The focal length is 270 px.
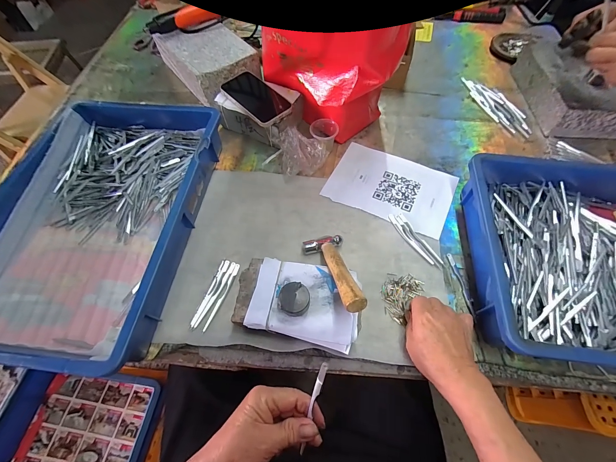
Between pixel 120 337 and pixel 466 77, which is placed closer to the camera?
pixel 120 337

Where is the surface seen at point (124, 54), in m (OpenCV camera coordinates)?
(-0.449, -0.432, 0.655)

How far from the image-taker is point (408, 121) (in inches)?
21.87

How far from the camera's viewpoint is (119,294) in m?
0.386

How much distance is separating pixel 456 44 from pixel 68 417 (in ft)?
3.926

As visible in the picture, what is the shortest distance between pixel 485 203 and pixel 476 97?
340mm

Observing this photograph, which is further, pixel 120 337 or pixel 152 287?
pixel 152 287

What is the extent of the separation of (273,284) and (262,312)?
0.037 metres

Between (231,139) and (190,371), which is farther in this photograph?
(231,139)

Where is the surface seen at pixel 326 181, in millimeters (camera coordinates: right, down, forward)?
(33, -89, 485)

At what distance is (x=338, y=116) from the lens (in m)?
0.471

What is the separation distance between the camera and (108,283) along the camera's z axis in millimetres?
392

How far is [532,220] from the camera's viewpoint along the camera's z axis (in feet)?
1.329

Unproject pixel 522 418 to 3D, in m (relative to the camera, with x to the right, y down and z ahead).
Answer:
(0.585, 0.512, 0.733)

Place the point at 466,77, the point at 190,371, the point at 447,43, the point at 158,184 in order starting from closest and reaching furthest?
the point at 190,371, the point at 158,184, the point at 466,77, the point at 447,43

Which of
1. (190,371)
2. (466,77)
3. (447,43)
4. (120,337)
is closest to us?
(120,337)

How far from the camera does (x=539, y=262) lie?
36.5 centimetres

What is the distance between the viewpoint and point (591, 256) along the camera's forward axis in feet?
1.242

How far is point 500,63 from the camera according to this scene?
633 mm

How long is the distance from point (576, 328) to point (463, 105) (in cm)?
45.3

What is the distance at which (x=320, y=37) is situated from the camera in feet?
1.227

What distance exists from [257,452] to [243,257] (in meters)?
0.246

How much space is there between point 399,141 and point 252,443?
521 mm
